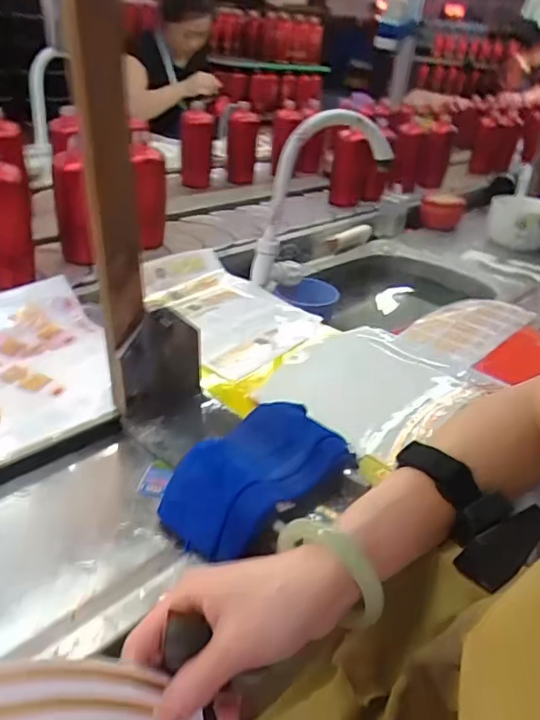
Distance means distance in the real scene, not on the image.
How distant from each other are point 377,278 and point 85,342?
24.52 inches

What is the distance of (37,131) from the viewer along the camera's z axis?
1.294 metres

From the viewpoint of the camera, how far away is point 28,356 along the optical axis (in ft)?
2.135

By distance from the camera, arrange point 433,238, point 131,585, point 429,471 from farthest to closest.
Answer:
point 433,238
point 131,585
point 429,471

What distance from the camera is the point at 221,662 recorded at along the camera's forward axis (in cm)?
28.9

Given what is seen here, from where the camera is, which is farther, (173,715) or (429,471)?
(429,471)

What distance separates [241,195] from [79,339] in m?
0.693

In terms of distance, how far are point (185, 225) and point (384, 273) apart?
1.383ft

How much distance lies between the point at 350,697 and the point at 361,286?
0.766 metres

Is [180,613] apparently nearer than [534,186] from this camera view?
Yes

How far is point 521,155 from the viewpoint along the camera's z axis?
7.243ft

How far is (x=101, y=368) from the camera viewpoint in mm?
630

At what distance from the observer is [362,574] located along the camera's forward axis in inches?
12.49

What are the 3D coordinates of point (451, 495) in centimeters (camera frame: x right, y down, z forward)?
(12.1, 9.0, 35.3)

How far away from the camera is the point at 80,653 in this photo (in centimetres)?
35.4

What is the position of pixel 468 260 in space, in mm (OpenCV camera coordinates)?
(430, -215, 1148)

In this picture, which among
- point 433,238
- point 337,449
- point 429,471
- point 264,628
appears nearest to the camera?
point 264,628

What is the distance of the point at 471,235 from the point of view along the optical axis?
50.42 inches

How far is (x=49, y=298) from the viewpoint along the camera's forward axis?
0.725m

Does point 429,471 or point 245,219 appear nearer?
point 429,471

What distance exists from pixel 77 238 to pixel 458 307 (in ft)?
2.201

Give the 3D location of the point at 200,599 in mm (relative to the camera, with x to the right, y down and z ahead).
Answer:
(-40, 139, 308)

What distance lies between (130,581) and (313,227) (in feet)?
2.875
